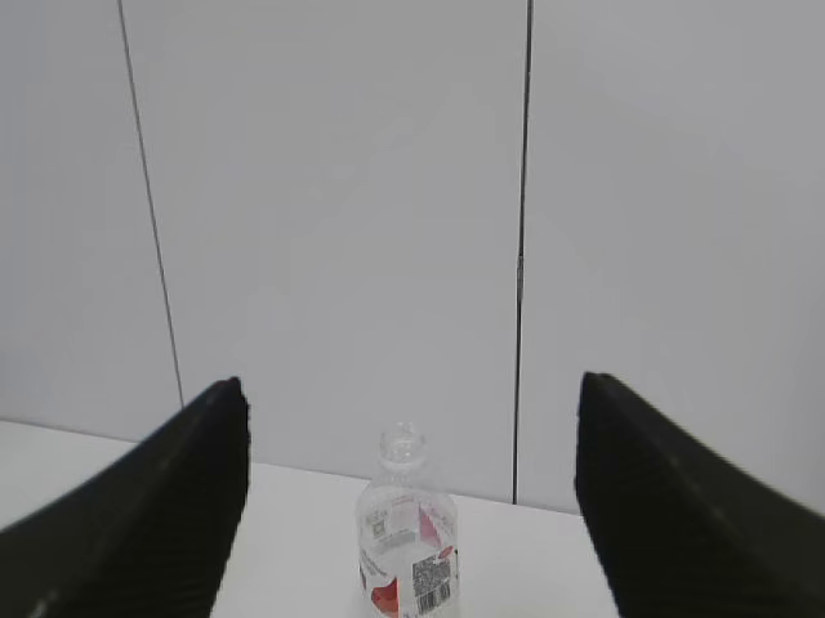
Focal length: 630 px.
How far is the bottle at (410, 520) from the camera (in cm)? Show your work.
Physical size ≈ 6.5 cm
Endpoints: (357, 522), (457, 519)
Apparent size = √((457 - 357)² + (522 - 519)²) = 100 px
Distance = focal length · physical size / apparent size = 630 · 6.5 / 100 = 41.0 cm
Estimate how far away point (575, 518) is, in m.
0.631
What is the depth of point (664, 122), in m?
0.492
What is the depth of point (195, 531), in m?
0.093
